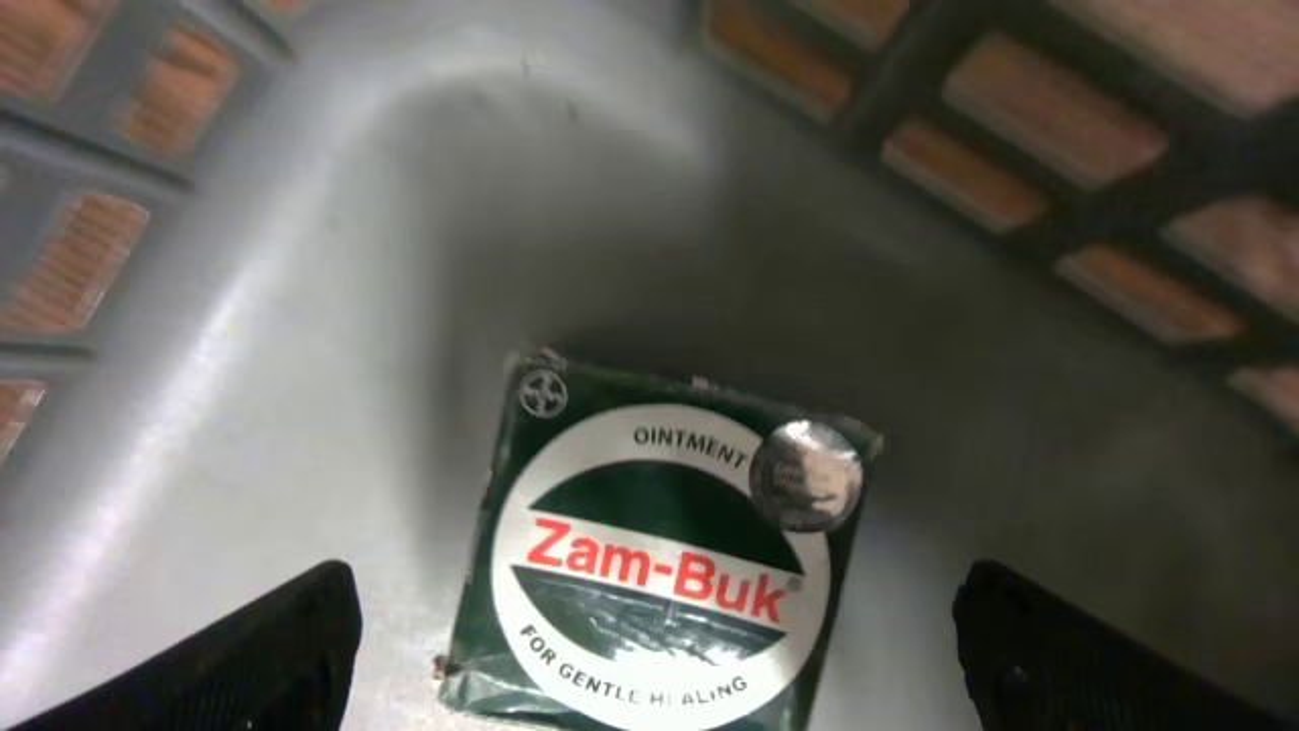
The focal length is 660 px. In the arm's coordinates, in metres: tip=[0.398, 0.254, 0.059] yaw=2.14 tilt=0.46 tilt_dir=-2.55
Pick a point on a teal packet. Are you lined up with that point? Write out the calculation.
Teal packet: pixel (670, 516)
Where the gripper would land: (649, 574)
Offset right in the picture ≈ 0.004 m
Offset up in the picture ≈ 0.010 m
Picture right, in the arm's axes = (cos(yaw), sin(yaw)) = (cos(2.14), sin(2.14)) = (-0.539, 0.842)
Picture up, in the arm's axes = (-sin(yaw), cos(yaw)) = (-0.842, -0.539)
Move = offset right × picture right + offset up × picture up = 0.004 × (-0.539, 0.842) + 0.010 × (-0.842, -0.539) = (-0.011, -0.002) m
Goal = tip + move = (0.398, 0.254) + (-0.011, -0.002) = (0.387, 0.252) m
Length of the move = √((-0.011)² + (-0.002)²) = 0.011 m
Lined up (within 0.02 m)? 0.011 < 0.02, so yes
